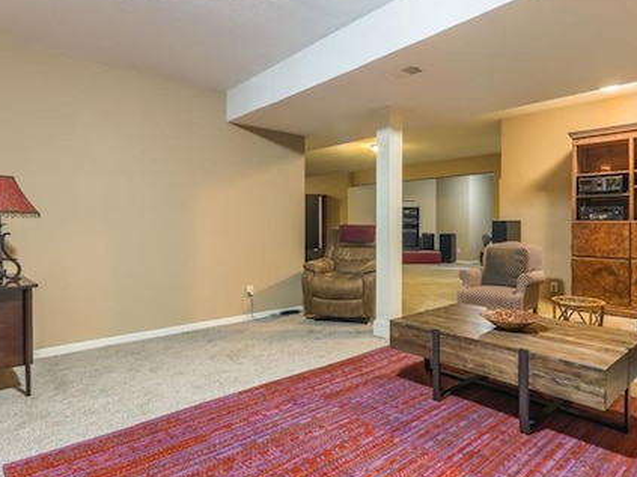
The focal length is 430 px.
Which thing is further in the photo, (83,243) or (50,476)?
(83,243)

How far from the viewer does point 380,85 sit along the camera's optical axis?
328 centimetres

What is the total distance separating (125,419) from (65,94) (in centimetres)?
278

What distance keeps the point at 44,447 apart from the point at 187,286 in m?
2.31

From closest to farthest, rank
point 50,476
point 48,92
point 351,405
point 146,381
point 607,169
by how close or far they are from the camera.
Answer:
point 50,476, point 351,405, point 146,381, point 48,92, point 607,169

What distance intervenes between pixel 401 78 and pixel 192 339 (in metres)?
2.96

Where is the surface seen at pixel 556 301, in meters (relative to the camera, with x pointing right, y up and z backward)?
(2.05, -0.54, -3.48)

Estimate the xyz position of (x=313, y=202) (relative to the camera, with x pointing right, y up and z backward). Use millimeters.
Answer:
(-47, 769, -8949)

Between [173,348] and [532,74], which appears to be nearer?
[532,74]

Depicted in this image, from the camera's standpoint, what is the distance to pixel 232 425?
236cm

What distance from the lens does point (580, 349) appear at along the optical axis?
206 cm

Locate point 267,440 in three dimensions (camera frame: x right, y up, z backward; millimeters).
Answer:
(-239, -996, -2177)

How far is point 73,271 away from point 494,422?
352cm

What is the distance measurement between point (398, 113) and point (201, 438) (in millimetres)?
3211

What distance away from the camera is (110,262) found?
4.07m

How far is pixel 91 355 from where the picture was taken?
147 inches

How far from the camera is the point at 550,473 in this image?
177 centimetres

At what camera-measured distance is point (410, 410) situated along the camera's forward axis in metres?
2.43

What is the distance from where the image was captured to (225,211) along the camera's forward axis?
4.74 m

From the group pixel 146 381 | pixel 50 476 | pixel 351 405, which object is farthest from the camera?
pixel 146 381

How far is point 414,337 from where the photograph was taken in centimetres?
266

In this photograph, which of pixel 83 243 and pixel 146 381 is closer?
pixel 146 381

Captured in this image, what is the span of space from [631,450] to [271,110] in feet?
12.3
